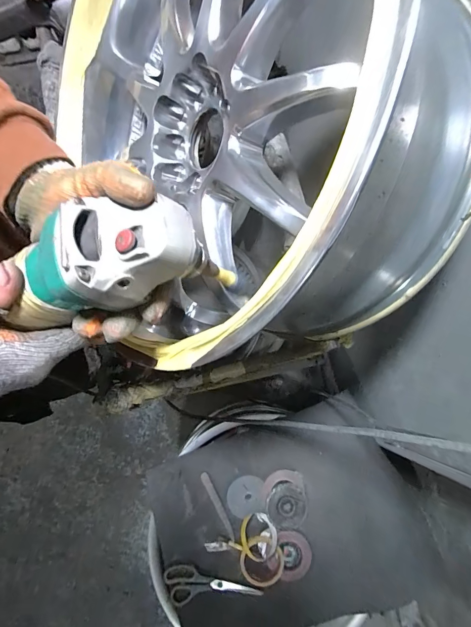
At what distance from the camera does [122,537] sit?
101.2 cm

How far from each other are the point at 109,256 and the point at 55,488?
1136 mm

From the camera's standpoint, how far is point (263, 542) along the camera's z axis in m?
0.69

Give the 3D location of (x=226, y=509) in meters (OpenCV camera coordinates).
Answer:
(-0.019, 0.403, 0.688)

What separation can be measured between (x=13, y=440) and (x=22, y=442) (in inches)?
1.08

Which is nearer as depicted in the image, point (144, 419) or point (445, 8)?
point (445, 8)

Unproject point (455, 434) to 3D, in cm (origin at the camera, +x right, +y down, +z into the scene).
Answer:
(36.2, 20.0, 55.3)

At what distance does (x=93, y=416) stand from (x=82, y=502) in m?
0.26

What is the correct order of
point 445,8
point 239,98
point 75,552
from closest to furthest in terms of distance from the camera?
point 239,98 → point 445,8 → point 75,552

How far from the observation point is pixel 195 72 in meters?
0.34

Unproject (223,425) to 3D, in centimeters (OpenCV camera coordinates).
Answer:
(-2.7, 24.4, 72.9)

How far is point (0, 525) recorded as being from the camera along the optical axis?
1014 mm

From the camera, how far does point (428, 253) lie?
1.163 feet

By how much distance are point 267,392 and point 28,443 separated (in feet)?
2.57

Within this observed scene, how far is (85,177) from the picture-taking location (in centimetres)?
23.0

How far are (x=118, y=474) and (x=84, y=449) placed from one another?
0.14 meters

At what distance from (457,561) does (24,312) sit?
0.89 m

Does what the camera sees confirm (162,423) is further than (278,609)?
Yes

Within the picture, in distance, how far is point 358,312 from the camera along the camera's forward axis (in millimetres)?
398

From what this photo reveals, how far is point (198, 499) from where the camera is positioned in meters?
0.69

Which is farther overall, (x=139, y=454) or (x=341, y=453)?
(x=139, y=454)

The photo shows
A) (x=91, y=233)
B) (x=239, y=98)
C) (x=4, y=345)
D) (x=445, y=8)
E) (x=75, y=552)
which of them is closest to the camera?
(x=91, y=233)

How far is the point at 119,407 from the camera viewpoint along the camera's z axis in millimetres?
442
